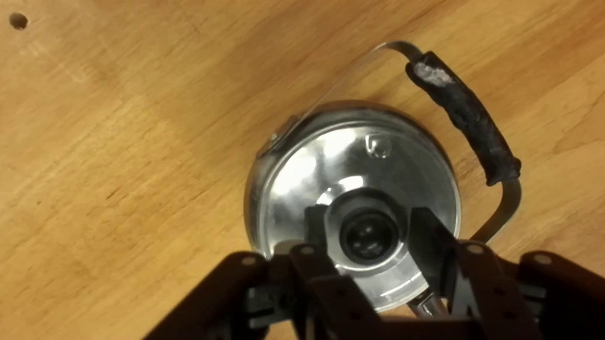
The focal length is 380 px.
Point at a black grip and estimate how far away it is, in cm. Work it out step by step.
Pixel: (431, 75)
Edge pixels: (421, 56), (509, 179)
Apparent span = √((509 − 421)² + (179 − 56)²) = 151 px
Real span ≈ 7.4 cm
Depth = focal length × real span / apparent span = 380 × 7.4 / 151 = 18.6 cm
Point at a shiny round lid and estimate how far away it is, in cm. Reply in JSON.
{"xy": [359, 148], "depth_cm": 16.8}
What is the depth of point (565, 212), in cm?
26.4
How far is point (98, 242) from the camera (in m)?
0.256
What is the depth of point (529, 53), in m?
0.238
